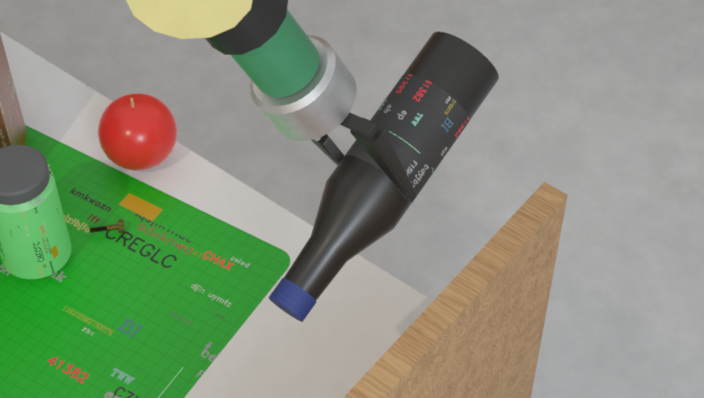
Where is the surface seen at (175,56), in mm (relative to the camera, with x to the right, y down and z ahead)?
(-288, -233, 2236)

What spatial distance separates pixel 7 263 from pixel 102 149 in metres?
0.140

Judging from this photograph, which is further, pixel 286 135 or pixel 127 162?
pixel 127 162

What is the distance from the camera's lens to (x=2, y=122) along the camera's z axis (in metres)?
1.173

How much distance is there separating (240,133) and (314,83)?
1.262 metres

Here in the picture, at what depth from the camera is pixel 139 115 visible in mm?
1213

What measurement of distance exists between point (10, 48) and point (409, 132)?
0.555m

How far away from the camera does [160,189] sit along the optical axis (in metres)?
1.242

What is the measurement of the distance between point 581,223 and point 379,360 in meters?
1.170

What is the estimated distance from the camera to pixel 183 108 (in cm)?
216.0

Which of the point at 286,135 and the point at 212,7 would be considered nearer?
the point at 212,7

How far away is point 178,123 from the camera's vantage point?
2.138 m

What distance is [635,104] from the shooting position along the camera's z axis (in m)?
2.162

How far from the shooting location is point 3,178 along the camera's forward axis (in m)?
1.098

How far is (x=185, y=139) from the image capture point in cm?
211.7

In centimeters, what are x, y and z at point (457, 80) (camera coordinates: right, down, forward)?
(7.6, -8.6, 98.4)

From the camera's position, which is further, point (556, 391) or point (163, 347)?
point (556, 391)
